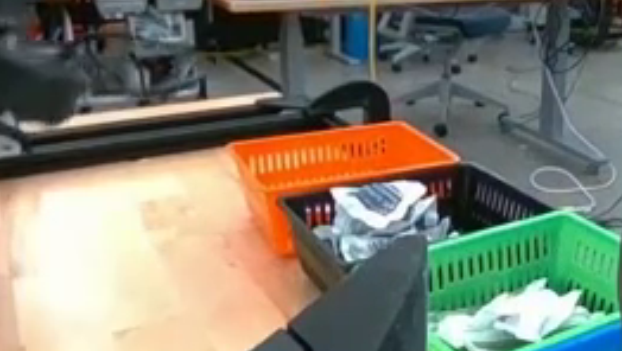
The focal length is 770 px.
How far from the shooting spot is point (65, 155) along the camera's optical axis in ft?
2.453

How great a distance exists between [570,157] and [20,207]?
7.903 ft

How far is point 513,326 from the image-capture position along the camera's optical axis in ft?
1.285

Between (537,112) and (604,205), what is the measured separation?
0.881 meters

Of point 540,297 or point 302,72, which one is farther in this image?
point 302,72

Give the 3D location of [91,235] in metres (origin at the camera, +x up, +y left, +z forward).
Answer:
(-0.043, 0.157, 0.606)

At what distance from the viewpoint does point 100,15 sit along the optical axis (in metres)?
2.222

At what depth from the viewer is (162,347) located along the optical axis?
457mm

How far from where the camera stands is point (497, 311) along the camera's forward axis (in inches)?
15.92

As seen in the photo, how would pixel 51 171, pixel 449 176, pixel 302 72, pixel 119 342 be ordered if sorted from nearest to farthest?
pixel 119 342 < pixel 449 176 < pixel 51 171 < pixel 302 72

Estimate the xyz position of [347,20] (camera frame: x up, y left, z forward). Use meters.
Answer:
(0.809, -0.203, 3.988)

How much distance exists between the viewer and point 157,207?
0.655 metres

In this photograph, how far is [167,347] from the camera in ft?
1.499

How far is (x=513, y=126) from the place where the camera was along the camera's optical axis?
298.6cm

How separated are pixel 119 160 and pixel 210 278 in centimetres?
27.0

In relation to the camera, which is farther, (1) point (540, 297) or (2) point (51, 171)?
(2) point (51, 171)

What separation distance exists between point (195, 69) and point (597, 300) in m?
1.991

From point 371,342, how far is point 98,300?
18.43 inches

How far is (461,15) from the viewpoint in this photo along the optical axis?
3042 mm

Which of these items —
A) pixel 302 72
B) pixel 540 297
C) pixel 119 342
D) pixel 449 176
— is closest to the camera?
pixel 540 297

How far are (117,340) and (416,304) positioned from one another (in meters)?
0.408

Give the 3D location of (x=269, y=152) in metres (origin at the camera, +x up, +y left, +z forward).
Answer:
(0.019, 0.030, 0.625)

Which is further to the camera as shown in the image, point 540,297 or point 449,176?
point 449,176
